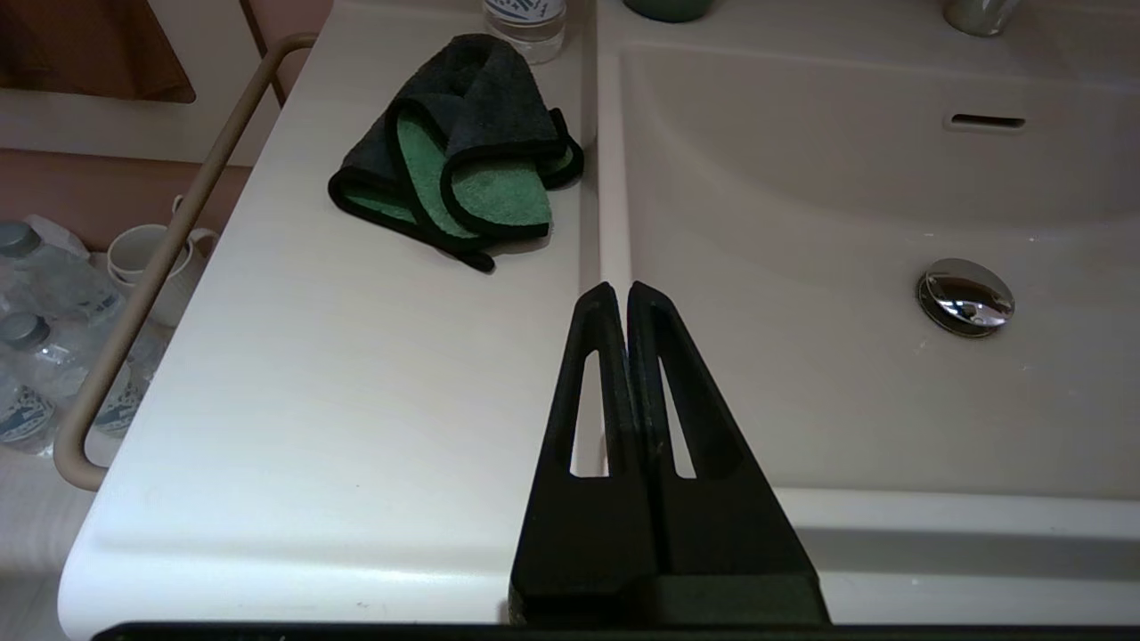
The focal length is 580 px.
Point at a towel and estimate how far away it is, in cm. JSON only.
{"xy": [445, 176], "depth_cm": 33.3}
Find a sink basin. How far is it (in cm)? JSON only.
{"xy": [825, 174], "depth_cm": 47.0}
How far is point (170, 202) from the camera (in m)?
0.74
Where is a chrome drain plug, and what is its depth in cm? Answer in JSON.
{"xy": [964, 292], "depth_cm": 43.6}
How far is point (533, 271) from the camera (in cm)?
35.3
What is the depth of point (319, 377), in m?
0.30
